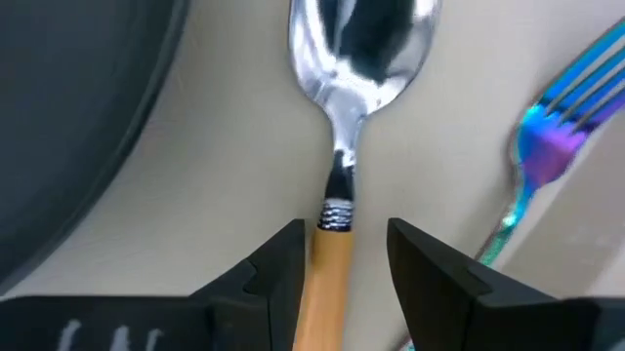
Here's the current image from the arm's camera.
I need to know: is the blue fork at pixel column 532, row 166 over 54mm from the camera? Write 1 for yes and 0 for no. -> 1
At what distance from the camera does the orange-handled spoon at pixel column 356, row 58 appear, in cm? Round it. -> 10cm
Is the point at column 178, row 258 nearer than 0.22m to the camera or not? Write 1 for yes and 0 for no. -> 1
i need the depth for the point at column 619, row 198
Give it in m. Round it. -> 0.11m
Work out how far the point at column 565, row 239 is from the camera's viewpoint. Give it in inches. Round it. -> 5in
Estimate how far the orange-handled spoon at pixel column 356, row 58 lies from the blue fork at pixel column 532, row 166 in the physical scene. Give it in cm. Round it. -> 7cm
